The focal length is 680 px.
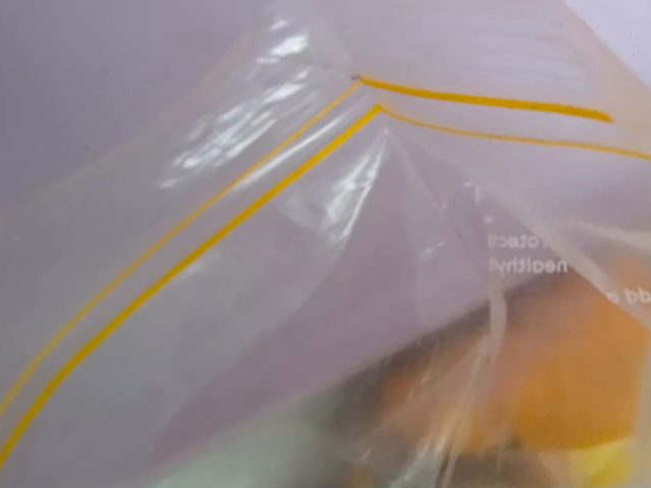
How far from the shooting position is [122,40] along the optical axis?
0.14m

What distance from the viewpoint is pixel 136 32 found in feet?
0.48

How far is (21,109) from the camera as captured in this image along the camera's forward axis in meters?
0.14

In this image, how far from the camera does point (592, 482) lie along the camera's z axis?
0.393 ft
